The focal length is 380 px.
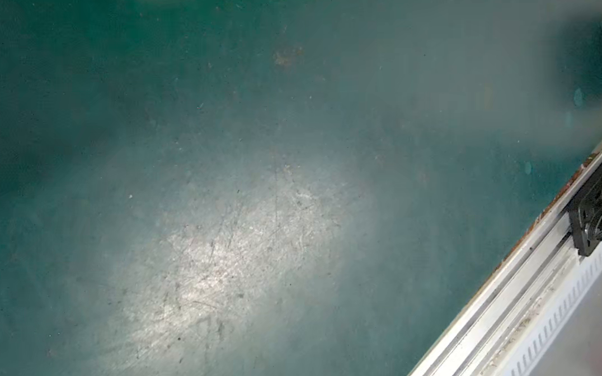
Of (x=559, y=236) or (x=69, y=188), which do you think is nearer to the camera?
(x=69, y=188)

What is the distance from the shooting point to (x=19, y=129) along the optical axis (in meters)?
0.150

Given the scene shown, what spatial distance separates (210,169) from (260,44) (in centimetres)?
7.4

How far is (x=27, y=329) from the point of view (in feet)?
0.510

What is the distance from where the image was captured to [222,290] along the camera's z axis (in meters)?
0.214

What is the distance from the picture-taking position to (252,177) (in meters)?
0.222

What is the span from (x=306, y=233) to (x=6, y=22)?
0.189 metres

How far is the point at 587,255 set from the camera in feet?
1.560

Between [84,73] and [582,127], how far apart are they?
0.501m

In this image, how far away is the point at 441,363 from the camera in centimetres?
34.5

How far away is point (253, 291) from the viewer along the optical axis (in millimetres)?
227

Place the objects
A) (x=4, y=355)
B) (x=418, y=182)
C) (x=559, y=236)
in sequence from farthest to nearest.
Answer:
(x=559, y=236), (x=418, y=182), (x=4, y=355)

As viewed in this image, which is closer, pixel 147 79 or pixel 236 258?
pixel 147 79

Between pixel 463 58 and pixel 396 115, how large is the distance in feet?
0.286

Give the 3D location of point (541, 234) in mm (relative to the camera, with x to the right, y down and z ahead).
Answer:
(244, 46, 429)

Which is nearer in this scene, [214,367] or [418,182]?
[214,367]

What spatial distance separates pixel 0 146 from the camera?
0.479 ft

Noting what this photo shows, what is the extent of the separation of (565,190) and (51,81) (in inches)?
19.48

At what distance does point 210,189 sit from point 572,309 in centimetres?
47.0

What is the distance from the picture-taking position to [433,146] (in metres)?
0.317

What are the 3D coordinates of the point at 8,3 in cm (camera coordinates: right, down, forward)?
(-12.4, -7.4, 14.6)

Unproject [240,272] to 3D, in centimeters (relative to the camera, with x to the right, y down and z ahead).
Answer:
(-3.7, 4.8, 22.1)

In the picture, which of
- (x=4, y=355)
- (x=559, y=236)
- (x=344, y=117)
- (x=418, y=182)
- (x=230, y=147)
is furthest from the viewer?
(x=559, y=236)
